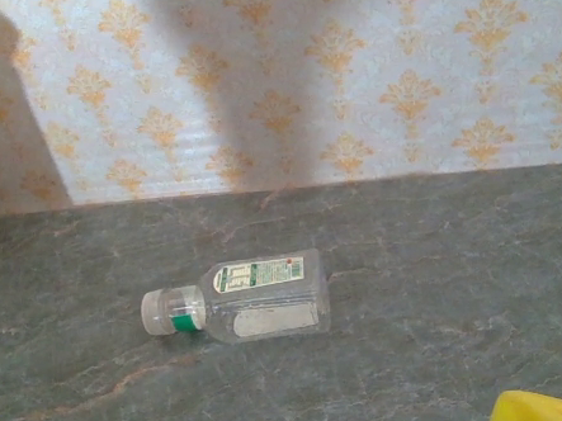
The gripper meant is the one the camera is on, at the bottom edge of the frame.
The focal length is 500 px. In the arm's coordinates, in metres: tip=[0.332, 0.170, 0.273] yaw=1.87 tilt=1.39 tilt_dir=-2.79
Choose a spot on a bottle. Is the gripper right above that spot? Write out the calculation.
Bottle: at (242, 298)
Where the gripper would land: below the image
Offset right in the image ≈ -0.051 m
Offset up in the image ≈ 0.236 m
Image right, in the arm's axes = (cos(yaw), sin(yaw)) = (cos(1.87), sin(1.87)) = (-0.295, 0.956)
Image up, in the arm's axes = (-sin(yaw), cos(yaw)) = (-0.956, -0.295)
Move = offset right · image right + offset up · image up = -0.051 · (-0.295, 0.956) + 0.236 · (-0.956, -0.295) = (-0.211, -0.118) m
New position = tip + move = (0.332, 0.170) + (-0.211, -0.118) = (0.121, 0.052) m
Length of the move = √((-0.211)² + (-0.118)²) = 0.242 m
Lined up (within 0.02 m)? 0.242 ≥ 0.02, so no
